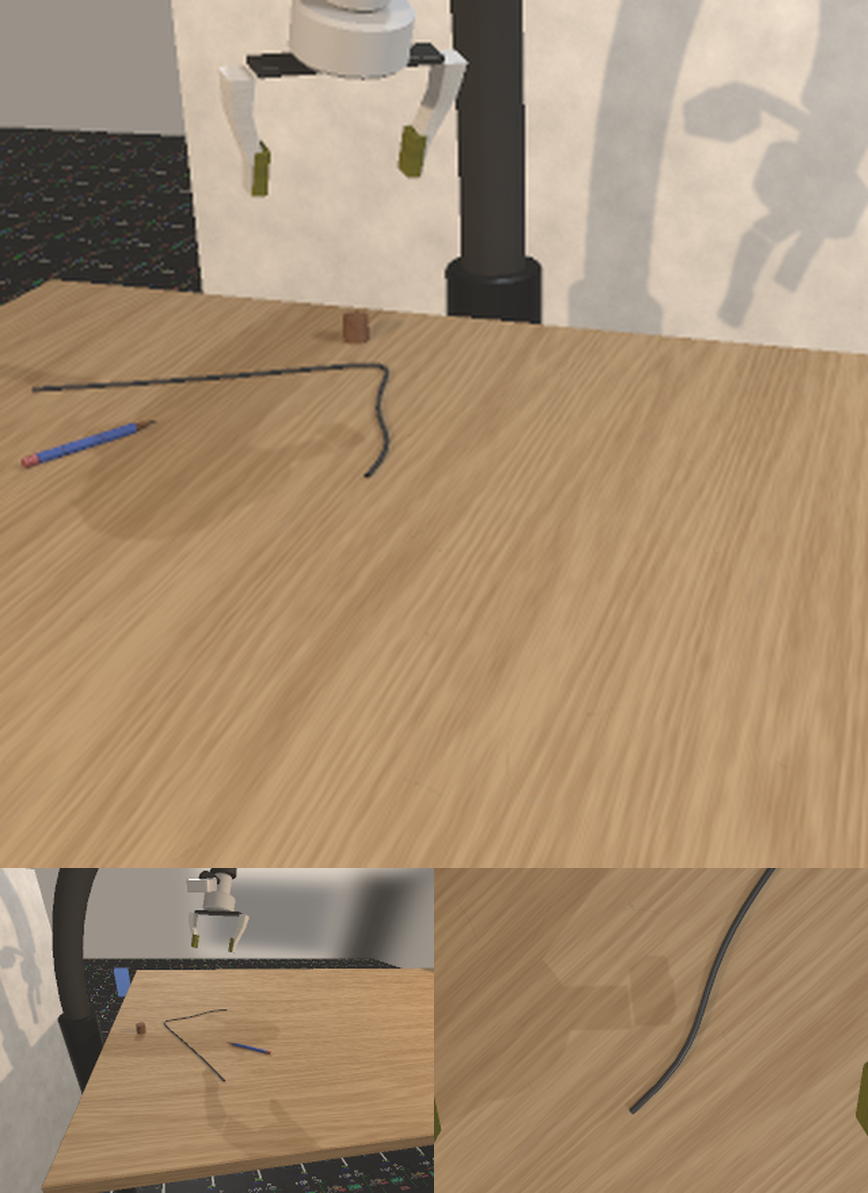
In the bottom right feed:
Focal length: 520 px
Q1. How far from the camera would you say the point at <845, 1097> is?
A1. 31.3 centimetres

Q2. Are the camera and the point at <800, 990> separated by more than 15 centimetres? Return a boolean.
A2. true

Q3. From where this photo was taken, how far away is the point at <841, 1007>?
A3. 30.3 centimetres

Q4. I want to know how far the point at <800, 990> is from the point at <841, 1007>.
A4. 2.6 centimetres

Q5. Let me know whether the point at <515, 955> is farther from the camera than 70 centimetres. Return a boolean.
A5. false

